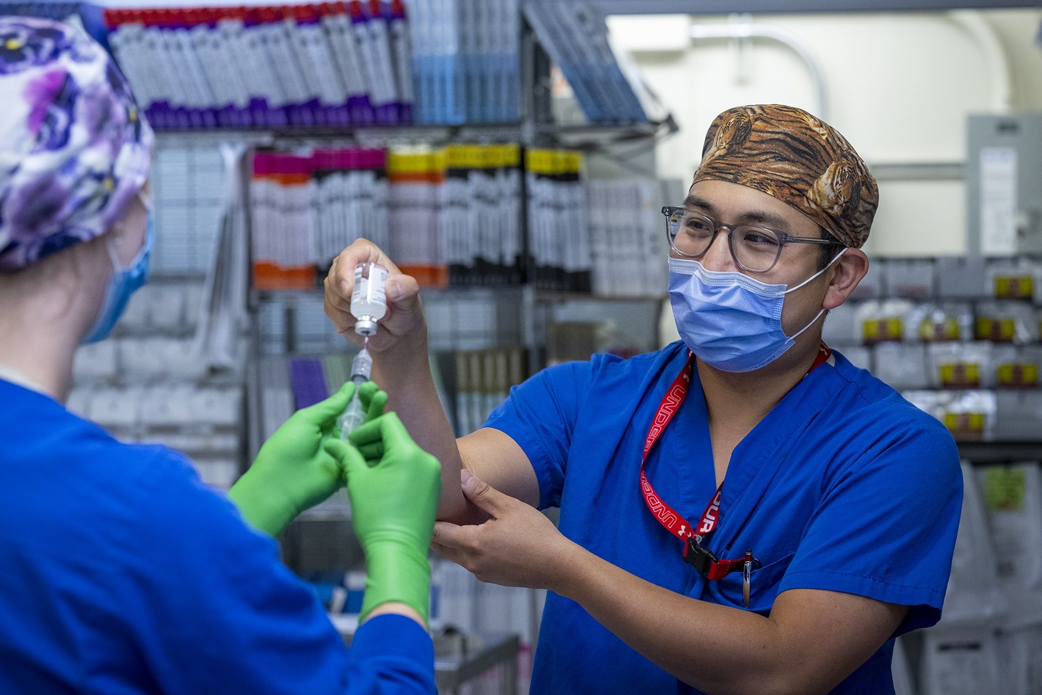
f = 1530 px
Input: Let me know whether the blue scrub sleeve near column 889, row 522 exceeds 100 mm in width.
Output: Yes.
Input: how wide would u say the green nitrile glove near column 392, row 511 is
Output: ~8 cm.
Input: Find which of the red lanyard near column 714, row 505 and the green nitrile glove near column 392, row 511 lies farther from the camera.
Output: The red lanyard.
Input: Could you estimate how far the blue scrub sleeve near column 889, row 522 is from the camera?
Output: ~171 cm.
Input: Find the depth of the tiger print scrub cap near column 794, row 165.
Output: ~185 cm.
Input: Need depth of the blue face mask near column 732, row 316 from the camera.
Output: ~187 cm.
